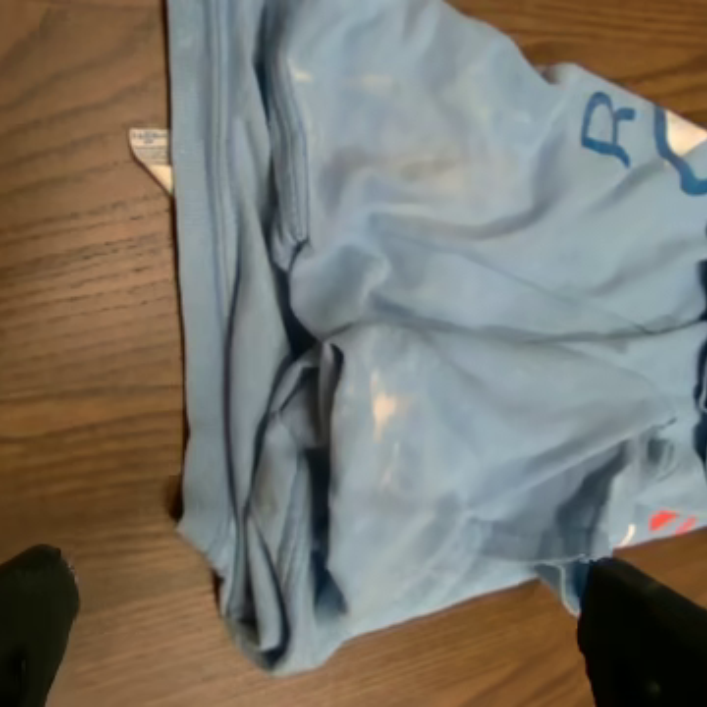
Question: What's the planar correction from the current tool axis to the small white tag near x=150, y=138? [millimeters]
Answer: The alignment correction needed for the small white tag near x=150, y=138 in the gripper frame is 60 mm left and 44 mm up.

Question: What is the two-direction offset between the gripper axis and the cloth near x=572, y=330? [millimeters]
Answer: The alignment correction needed for the cloth near x=572, y=330 in the gripper frame is 110 mm right and 45 mm down.

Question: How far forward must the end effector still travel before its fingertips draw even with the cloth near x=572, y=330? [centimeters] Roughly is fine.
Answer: Around 19 cm forward.

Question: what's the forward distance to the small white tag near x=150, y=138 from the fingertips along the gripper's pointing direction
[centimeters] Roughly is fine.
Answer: 15 cm in the pointing direction.

